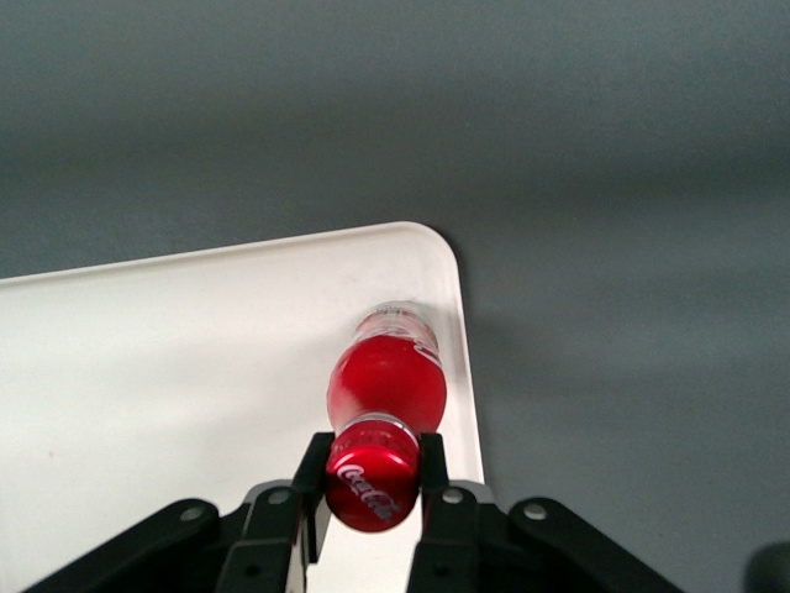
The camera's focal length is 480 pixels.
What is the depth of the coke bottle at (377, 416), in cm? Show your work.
True size ≈ 4.3 cm
Endpoints: (328, 416), (440, 418)
Apparent size = √((440 − 328)² + (418 − 416)²) = 112 px
Depth = focal length × true size / apparent size = 480 × 4.3 / 112 = 18.4 cm
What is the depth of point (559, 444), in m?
0.32
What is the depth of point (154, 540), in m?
0.09
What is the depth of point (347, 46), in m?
0.30
